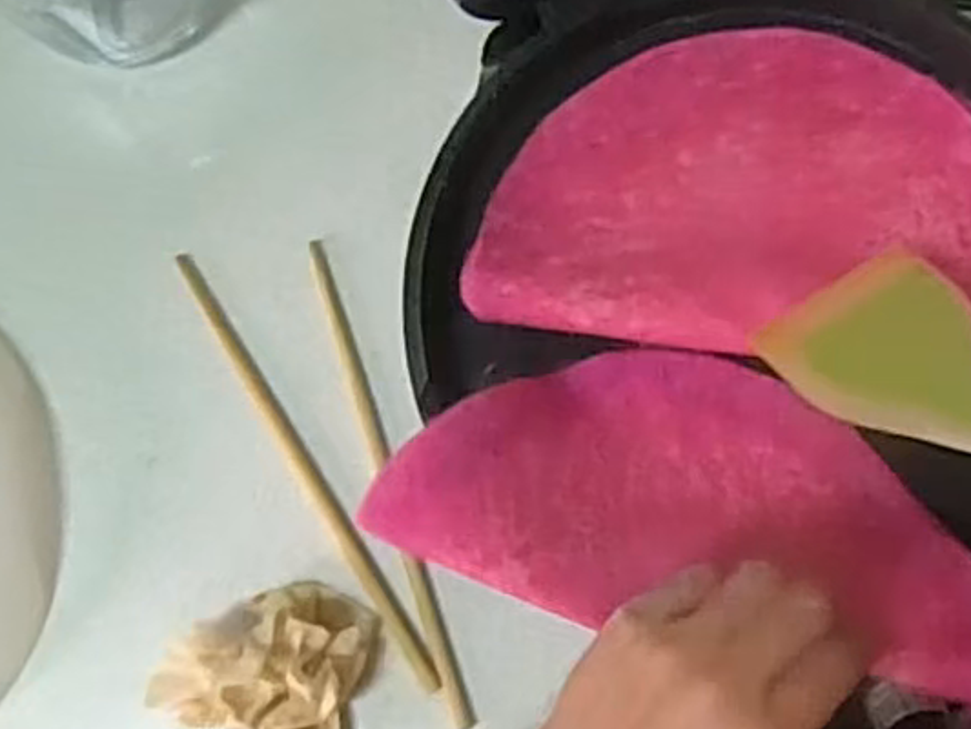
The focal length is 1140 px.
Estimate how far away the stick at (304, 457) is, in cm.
53.0
